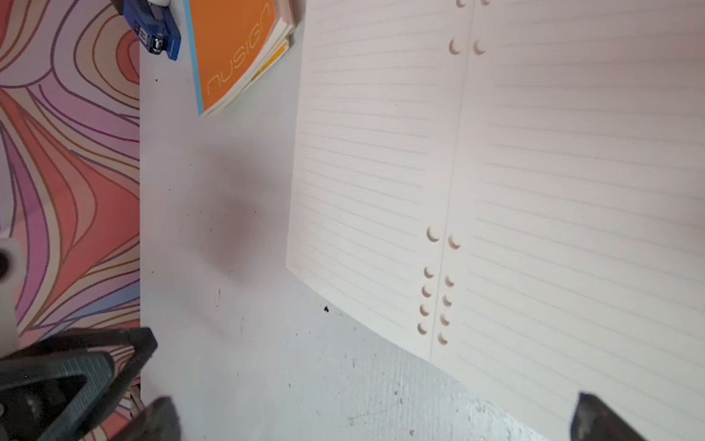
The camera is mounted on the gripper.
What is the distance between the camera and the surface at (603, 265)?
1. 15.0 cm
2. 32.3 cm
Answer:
1
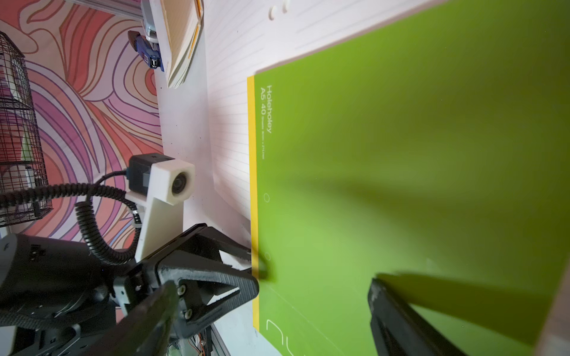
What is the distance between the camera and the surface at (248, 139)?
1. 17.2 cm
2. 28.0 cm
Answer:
1
